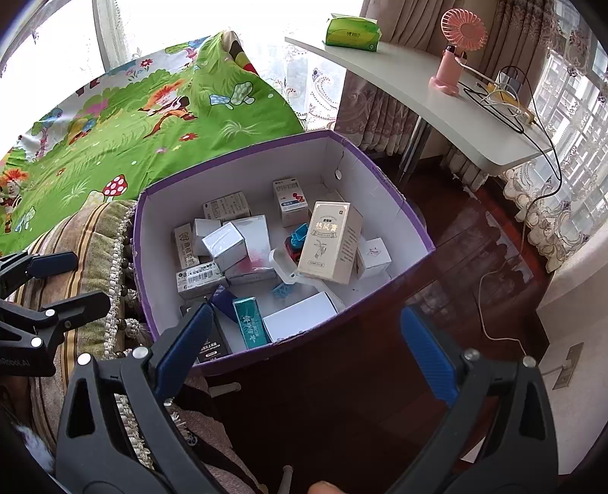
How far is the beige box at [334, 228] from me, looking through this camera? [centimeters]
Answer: I'd say 28.1 cm.
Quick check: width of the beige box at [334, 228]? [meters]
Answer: roughly 0.064 m
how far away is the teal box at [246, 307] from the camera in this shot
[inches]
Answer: Roughly 9.7 in.
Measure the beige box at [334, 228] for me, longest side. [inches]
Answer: It's 3.8 in long.
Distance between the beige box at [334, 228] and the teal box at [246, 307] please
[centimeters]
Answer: The distance is about 13.9 cm.
